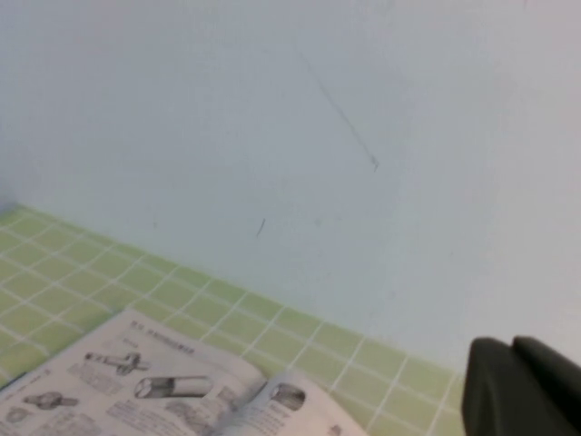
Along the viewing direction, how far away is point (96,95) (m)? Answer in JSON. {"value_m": 0.593}
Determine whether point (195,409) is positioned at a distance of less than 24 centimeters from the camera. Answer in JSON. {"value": false}
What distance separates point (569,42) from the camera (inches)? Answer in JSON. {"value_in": 15.5}
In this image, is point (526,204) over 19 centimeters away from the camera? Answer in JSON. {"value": true}
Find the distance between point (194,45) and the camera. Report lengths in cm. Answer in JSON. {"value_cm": 50.5}
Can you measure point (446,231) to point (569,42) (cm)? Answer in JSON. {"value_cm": 18.4}
